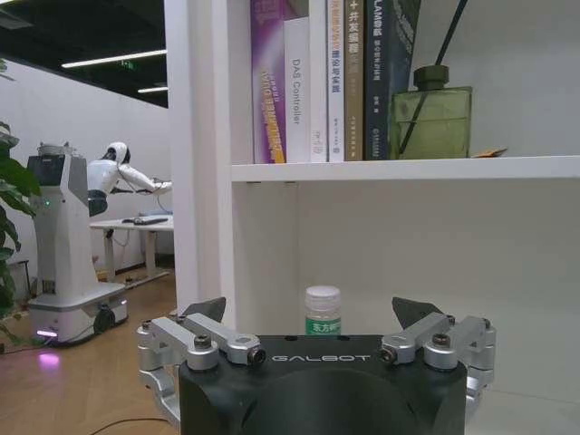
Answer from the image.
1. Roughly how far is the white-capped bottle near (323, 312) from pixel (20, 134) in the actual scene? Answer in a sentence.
The actual distance between the white-capped bottle near (323, 312) and pixel (20, 134) is close to 386.5 centimetres.
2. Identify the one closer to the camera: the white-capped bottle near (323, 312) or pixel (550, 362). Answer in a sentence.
From the camera's viewpoint, the closer of the white-capped bottle near (323, 312) and pixel (550, 362) is the white-capped bottle near (323, 312).
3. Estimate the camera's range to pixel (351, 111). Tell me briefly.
The distance between the lens and pixel (351, 111) is 39.2 centimetres.
